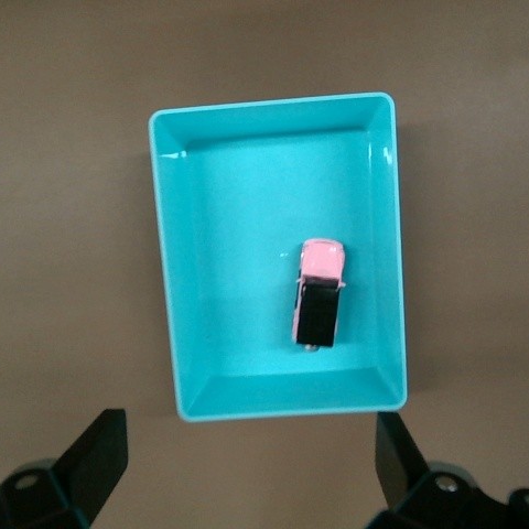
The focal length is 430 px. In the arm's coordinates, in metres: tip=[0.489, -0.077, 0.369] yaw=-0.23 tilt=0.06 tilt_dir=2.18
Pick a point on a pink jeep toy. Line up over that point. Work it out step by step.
Pink jeep toy: pixel (319, 291)
Spot straight below the gripper: (285, 290)
Offset right in the image ≈ 0.040 m
Offset up in the image ≈ 0.005 m
Image right, in the arm's axes = (cos(yaw), sin(yaw)) = (cos(-0.23), sin(-0.23)) = (0.974, -0.228)
Image up, in the arm's axes = (-sin(yaw), cos(yaw)) = (0.228, 0.974)
Move = offset right · image right + offset up · image up = 0.040 · (0.974, -0.228) + 0.005 · (0.228, 0.974) = (0.040, -0.004) m
Goal = tip + move = (0.489, -0.077) + (0.040, -0.004) = (0.529, -0.081) m
Length of the move = √(0.040² + (-0.004)²) = 0.040 m
Already lined up (within 0.02 m)? 0.040 ≥ 0.02, so no
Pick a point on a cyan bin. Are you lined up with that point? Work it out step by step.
Cyan bin: pixel (271, 103)
Spot straight below the gripper: (285, 290)
Offset right in the image ≈ -0.007 m
Offset up in the image ≈ 0.198 m
Image right, in the arm's axes = (cos(yaw), sin(yaw)) = (cos(-0.23), sin(-0.23)) = (0.974, -0.228)
Image up, in the arm's axes = (-sin(yaw), cos(yaw)) = (0.228, 0.974)
Move = offset right · image right + offset up · image up = -0.007 · (0.974, -0.228) + 0.198 · (0.228, 0.974) = (0.038, 0.194) m
Goal = tip + move = (0.489, -0.077) + (0.038, 0.194) = (0.527, 0.117) m
Length of the move = √(0.038² + 0.194²) = 0.198 m
Lined up (within 0.02 m)? 0.198 ≥ 0.02, so no
